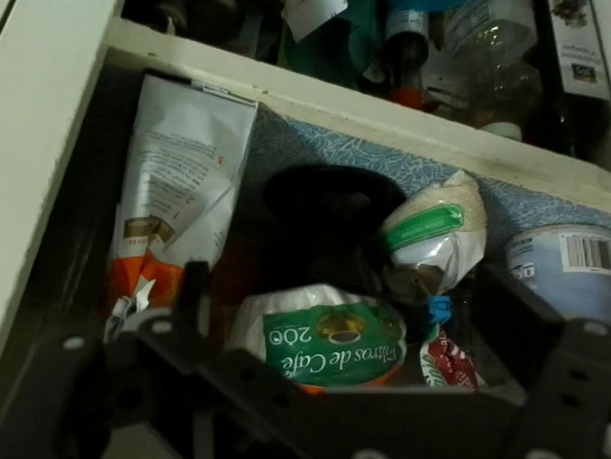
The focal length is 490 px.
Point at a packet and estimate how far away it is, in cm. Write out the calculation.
Location: (182, 167)
Edge pixels: (119, 204), (227, 227)
Size in pixels = sqrt((227 - 119)^2 + (227 - 204)^2) = 110 px
Actual size: about 6.4 cm
Depth = focal length * actual size / size in pixels = 490 * 6.4 / 110 = 28.5 cm
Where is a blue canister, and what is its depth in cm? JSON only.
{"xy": [569, 275], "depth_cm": 37.3}
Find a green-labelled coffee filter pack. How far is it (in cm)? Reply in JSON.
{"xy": [336, 341], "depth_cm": 29.6}
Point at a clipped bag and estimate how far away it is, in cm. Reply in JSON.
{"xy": [436, 235], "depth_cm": 35.1}
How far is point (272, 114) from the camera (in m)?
0.315
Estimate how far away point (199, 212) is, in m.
0.279
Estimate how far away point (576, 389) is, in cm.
8.7
